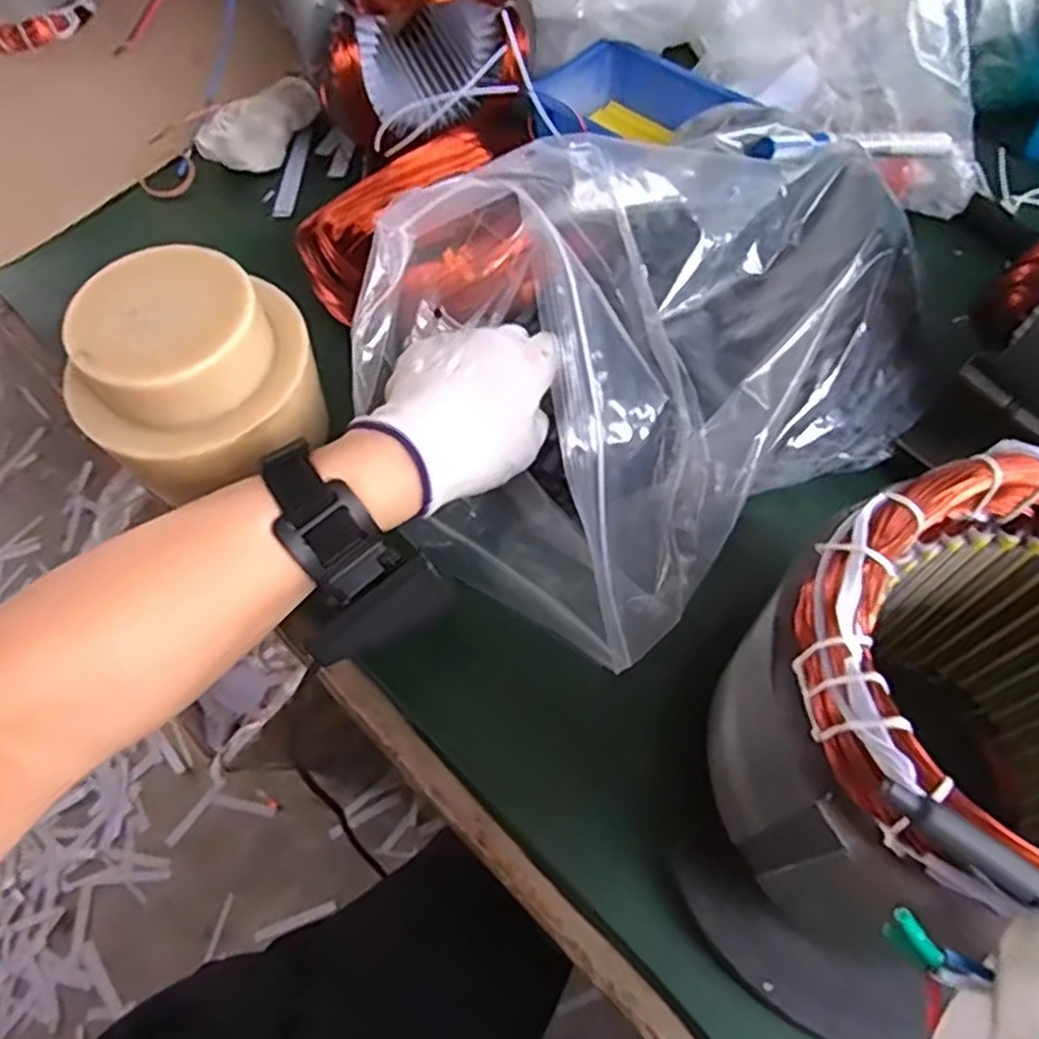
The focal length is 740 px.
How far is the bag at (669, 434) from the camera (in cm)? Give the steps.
Opposite edges: (351, 394), (919, 394)
Real size ≈ 28.3 cm
Size in the image = 919 − 351 = 568 px
Distance from the camera = focal length × real size ÷ size in the image = 740 × 28.3 ÷ 568 = 36.9 cm
